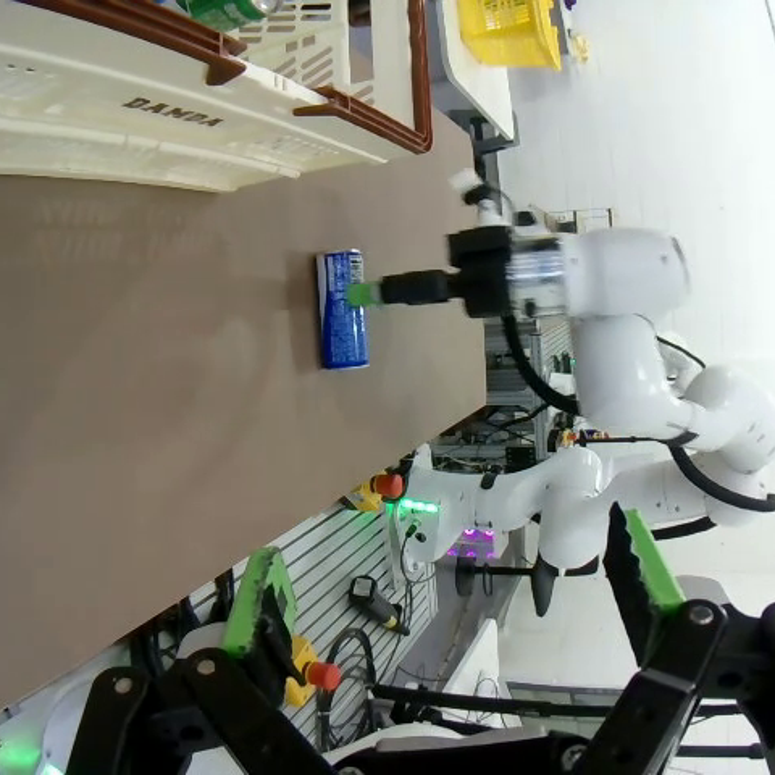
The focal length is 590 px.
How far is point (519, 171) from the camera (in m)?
4.426
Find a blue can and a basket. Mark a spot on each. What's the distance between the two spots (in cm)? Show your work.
Blue can: at (344, 323), depth ≈ 65.3 cm
Basket: at (509, 33), depth ≈ 132.3 cm
Difference in the image plane ≈ 92.9 cm
Depth difference = 132.3 - 65.3 = 67.0 cm
Straight-line distance = √(difference in the image plane² + depth difference²) = √(92.9² + 67.0²) = 114.5 cm
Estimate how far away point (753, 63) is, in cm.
342.4
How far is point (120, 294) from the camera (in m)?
0.397
